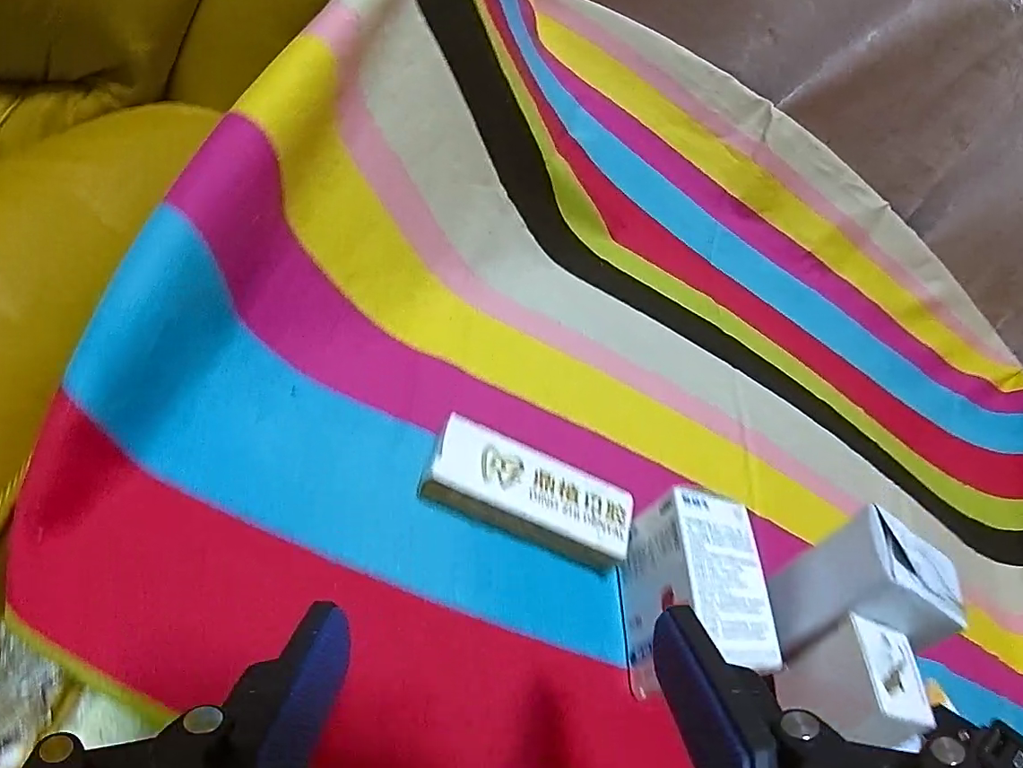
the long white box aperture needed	3 cm.
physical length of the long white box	8 cm.
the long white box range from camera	19 cm.
